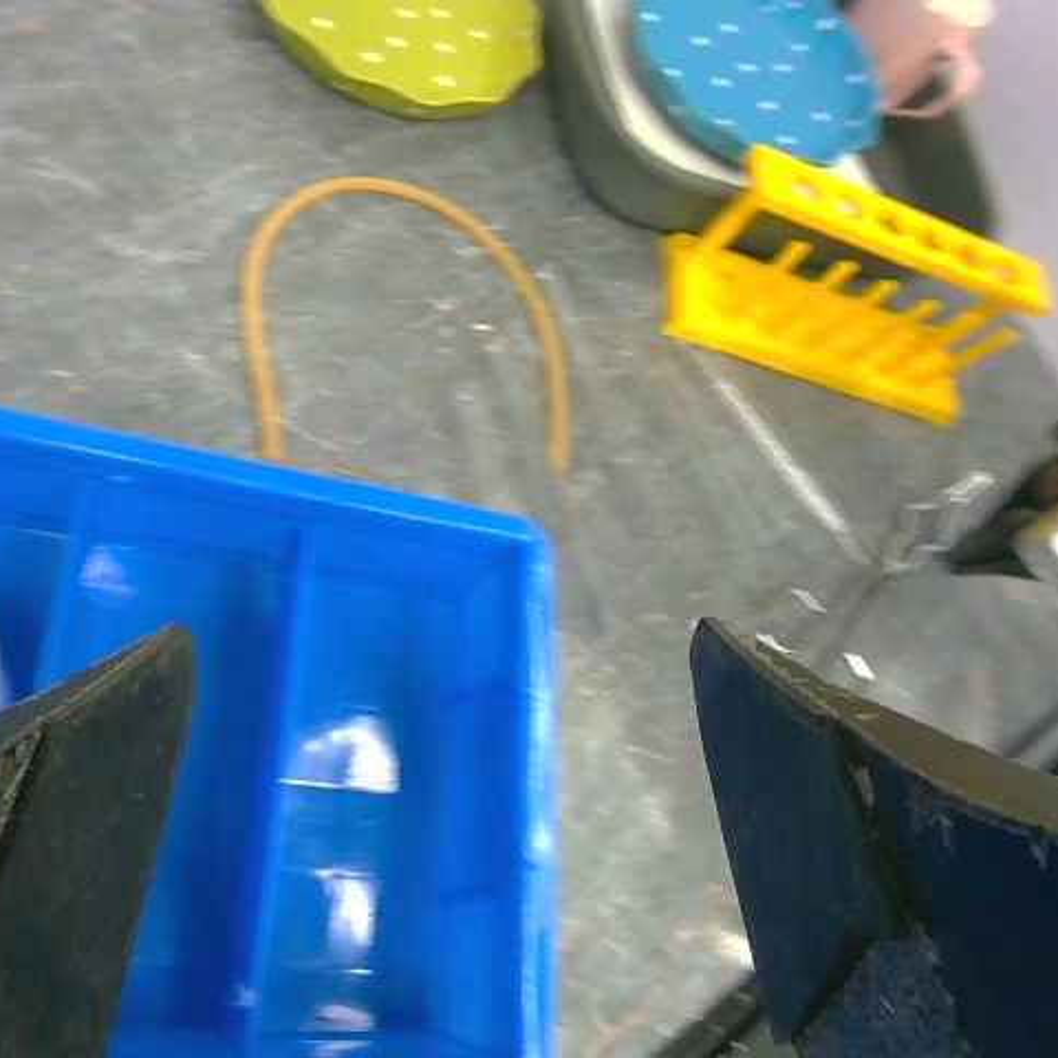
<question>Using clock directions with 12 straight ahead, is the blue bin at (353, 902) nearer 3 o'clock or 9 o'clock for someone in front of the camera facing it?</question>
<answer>3 o'clock</answer>
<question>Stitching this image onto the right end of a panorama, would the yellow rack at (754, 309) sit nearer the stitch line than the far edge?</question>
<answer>no</answer>
